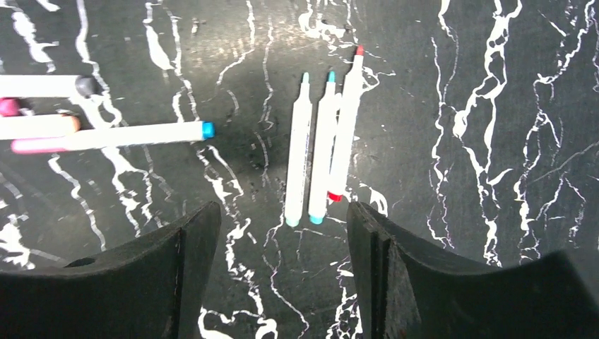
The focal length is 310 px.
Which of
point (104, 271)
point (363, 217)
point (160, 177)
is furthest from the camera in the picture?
point (160, 177)

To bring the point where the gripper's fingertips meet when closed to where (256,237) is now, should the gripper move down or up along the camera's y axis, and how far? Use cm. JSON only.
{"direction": "down", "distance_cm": 3.5}

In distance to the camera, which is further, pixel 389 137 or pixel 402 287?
pixel 389 137

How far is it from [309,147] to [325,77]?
2.03 inches

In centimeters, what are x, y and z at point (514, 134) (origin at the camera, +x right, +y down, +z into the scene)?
(17.7, -3.1, 25.0)

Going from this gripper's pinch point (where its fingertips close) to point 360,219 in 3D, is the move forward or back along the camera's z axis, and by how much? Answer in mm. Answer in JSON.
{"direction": "back", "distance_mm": 32}

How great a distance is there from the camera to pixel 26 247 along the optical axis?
221 millimetres

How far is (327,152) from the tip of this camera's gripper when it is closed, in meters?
0.087

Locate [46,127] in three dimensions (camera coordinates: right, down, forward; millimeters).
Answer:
(-158, -28, 189)

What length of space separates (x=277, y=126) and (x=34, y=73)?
15.5 cm

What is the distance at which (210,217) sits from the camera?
132 mm

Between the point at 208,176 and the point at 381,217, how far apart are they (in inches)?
5.70

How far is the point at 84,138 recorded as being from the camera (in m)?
0.196

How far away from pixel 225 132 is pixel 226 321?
0.545 feet

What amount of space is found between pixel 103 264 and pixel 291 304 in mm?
221

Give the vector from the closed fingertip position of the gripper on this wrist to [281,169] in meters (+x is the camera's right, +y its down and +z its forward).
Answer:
(-0.006, -0.019, 0.081)

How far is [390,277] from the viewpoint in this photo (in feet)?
0.280

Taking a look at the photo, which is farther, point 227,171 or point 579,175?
point 579,175

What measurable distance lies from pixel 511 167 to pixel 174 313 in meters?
0.279

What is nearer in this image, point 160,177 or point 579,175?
point 160,177

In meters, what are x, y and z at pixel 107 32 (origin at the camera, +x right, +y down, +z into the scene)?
(-0.119, -0.087, 0.188)

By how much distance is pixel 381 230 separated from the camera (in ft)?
0.334

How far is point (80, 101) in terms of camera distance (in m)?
0.197

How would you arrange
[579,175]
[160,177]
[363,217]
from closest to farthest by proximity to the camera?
[363,217], [160,177], [579,175]

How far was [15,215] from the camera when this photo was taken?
0.697ft

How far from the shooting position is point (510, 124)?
9.72 inches

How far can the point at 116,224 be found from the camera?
22.5 centimetres
